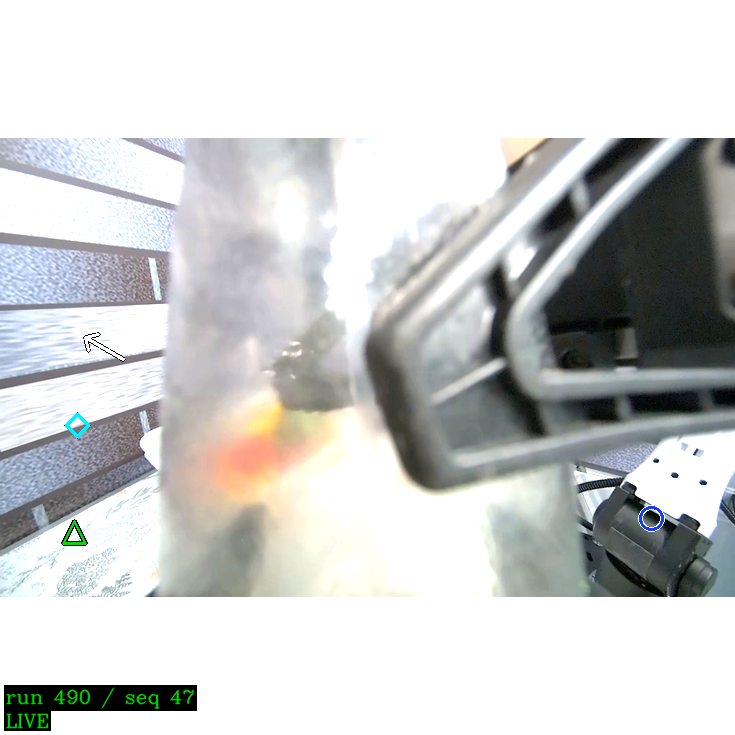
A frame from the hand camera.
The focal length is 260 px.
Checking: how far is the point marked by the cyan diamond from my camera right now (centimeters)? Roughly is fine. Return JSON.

{"estimate_cm": 42}

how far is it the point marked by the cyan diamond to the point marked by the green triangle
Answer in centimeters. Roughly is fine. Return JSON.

{"estimate_cm": 15}

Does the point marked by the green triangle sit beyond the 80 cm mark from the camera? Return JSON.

{"estimate": false}

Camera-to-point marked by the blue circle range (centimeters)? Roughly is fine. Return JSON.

{"estimate_cm": 26}

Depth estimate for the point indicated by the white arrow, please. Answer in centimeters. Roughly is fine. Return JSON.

{"estimate_cm": 42}

